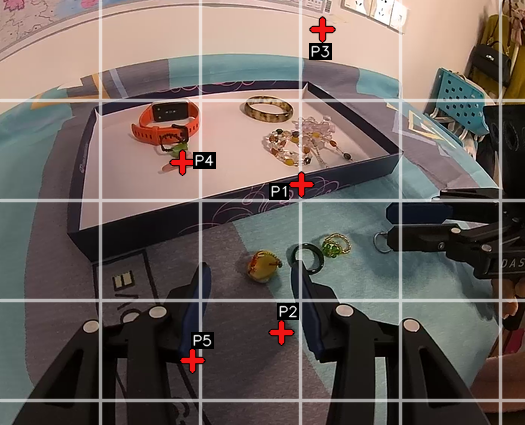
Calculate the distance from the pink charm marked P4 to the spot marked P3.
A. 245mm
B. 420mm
B
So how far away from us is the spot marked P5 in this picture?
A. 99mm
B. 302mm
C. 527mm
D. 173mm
A
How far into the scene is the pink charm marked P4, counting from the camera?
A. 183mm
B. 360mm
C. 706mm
A
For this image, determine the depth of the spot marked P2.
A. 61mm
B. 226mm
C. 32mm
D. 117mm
D
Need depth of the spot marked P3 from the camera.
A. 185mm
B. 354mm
B
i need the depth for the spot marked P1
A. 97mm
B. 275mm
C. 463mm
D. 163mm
D
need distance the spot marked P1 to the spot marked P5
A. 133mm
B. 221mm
A
